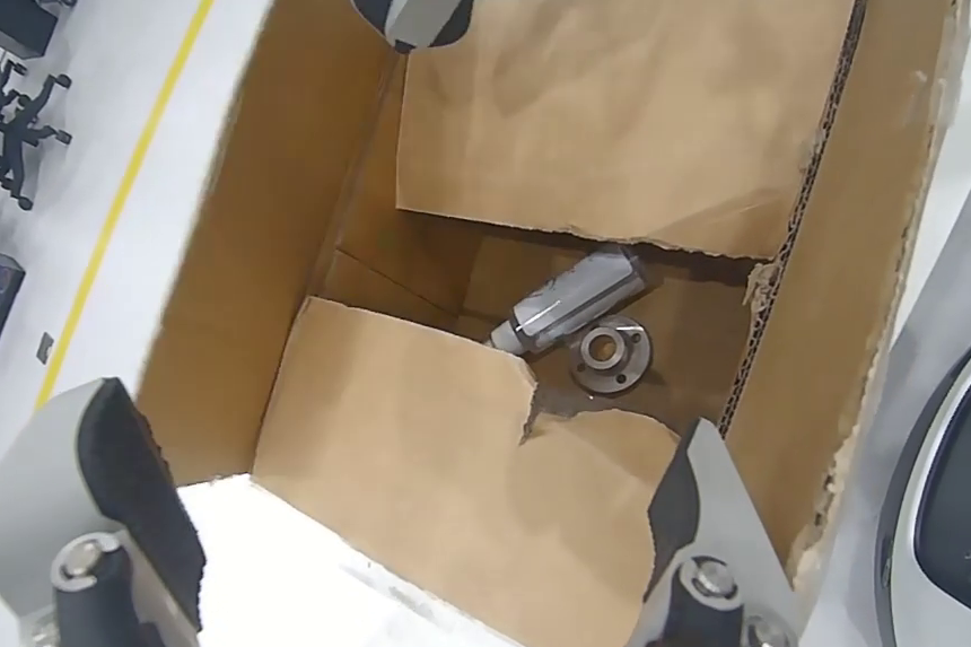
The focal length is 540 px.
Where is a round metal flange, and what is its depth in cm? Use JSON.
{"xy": [614, 349], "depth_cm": 37.4}
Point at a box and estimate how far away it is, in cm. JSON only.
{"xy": [760, 133], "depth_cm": 22.2}
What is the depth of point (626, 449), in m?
0.221
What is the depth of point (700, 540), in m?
0.090
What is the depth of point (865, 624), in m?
0.736
